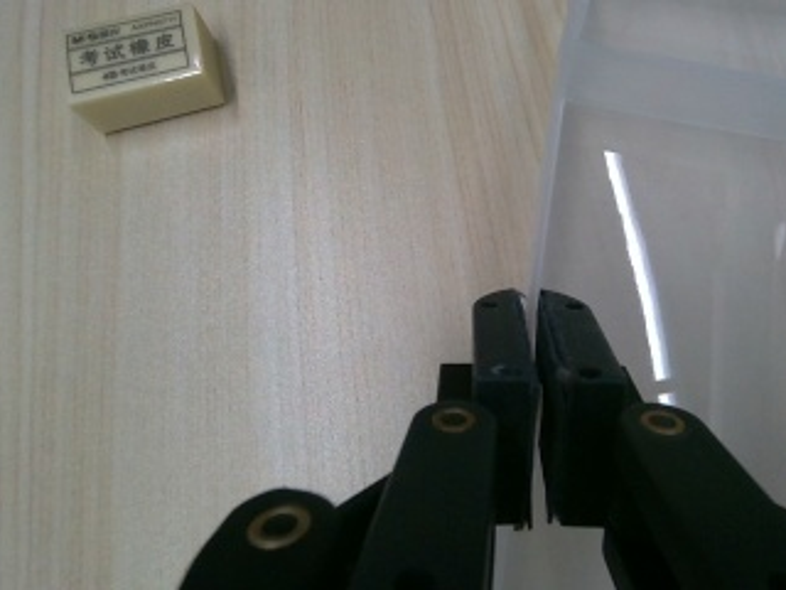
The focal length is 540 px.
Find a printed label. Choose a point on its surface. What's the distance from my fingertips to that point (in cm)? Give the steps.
Where the fingertips would meet: pixel (515, 326), depth ≈ 11.2 cm
Printed label: pixel (131, 50), depth ≈ 12.7 cm
Ahead = object depth - fingertip depth = 12.7 - 11.2 = 1.5 cm
Right of the fingertips ≈ -9.1 cm
Down from the fingertips ≈ -6.5 cm
Total distance = sqrt(ahead^2 + right^2 + down^2) = sqrt(1.5^2 + (-9.1)^2 + (-6.5)^2) = 11.3 cm
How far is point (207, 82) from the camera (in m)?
0.129
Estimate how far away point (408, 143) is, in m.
0.134
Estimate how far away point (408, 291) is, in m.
0.124
